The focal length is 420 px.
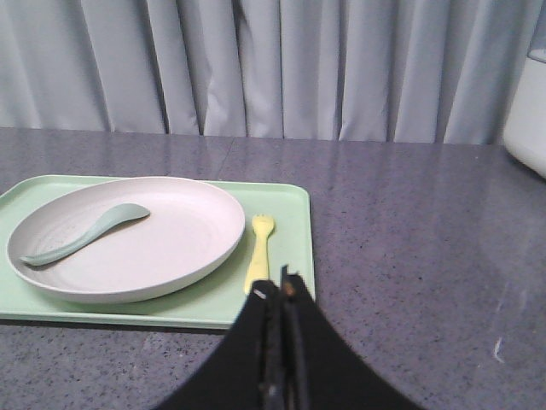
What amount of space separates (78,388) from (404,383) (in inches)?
8.89

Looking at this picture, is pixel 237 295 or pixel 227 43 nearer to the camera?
pixel 237 295

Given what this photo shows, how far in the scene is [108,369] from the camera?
304mm

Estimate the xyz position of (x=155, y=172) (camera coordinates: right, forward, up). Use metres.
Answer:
(-0.171, 0.628, 0.033)

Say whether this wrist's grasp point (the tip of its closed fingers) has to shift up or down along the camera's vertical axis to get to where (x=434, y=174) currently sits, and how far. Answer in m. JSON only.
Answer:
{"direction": "up", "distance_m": 0.063}

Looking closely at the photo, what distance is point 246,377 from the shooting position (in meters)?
0.069

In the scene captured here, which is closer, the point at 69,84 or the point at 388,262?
the point at 388,262

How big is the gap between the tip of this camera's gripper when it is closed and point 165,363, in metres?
0.228

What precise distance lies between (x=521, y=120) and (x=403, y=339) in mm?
450

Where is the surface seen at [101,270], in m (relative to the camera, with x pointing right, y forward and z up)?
(-0.160, 0.401, -0.071)

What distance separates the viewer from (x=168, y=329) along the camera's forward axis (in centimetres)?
34.1

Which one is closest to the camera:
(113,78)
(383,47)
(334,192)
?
(334,192)

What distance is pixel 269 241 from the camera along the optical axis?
457mm

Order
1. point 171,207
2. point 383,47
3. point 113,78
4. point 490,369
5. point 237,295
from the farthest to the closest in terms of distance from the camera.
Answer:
point 113,78, point 383,47, point 171,207, point 237,295, point 490,369

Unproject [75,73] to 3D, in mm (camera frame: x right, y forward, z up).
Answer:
(-347, 755, 217)

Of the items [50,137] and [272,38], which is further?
[50,137]

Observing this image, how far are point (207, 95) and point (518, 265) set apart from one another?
0.563m

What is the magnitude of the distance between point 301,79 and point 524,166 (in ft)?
1.275

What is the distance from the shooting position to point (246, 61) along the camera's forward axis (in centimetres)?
74.2

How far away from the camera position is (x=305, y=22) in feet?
2.272

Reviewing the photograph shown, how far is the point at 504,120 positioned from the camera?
0.749 meters

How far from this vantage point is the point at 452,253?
44.5 centimetres

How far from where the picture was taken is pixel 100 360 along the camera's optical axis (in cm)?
31.2

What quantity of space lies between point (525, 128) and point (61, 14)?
75.3 cm

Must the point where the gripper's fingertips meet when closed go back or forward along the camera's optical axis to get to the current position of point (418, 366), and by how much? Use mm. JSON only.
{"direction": "forward", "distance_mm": 194}

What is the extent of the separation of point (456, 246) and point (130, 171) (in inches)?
17.95

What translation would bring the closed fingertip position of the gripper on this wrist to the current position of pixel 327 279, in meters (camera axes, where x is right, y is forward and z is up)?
(0.051, 0.285, -0.049)
